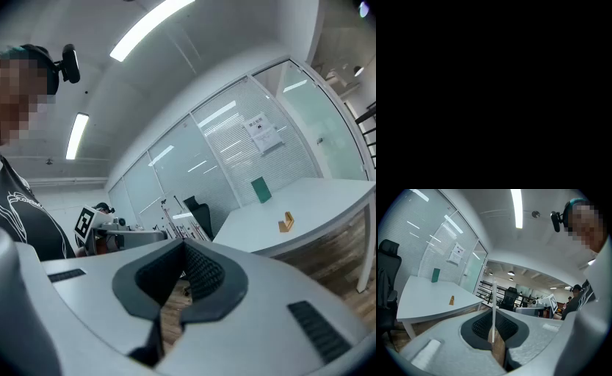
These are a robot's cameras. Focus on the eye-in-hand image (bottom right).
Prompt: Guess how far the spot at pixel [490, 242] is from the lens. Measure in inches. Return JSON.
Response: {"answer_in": 91.1}

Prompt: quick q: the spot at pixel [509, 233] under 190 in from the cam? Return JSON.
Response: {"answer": true}

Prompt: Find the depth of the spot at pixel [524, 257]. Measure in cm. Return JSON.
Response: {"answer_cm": 223.5}

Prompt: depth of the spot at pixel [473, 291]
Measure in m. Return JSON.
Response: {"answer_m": 2.558}

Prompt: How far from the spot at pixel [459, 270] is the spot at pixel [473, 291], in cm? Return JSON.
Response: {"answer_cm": 134.5}

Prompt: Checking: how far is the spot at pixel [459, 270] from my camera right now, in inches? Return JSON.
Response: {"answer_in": 57.4}

